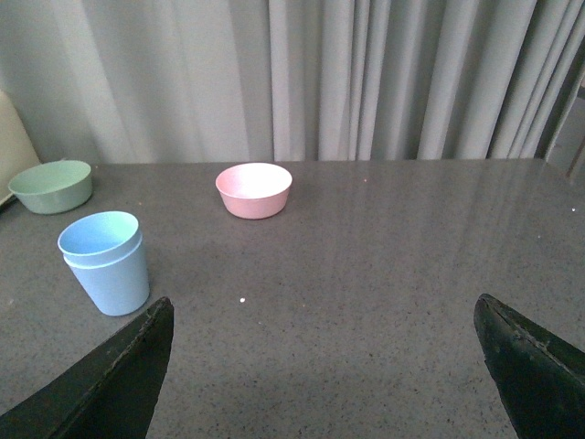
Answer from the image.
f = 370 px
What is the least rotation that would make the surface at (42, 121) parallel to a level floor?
86°
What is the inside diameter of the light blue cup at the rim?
6.9 cm
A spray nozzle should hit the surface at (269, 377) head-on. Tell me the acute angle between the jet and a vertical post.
0°
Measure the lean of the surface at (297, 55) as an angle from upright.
1°
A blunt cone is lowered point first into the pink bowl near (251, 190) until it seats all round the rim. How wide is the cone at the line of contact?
11.8 cm
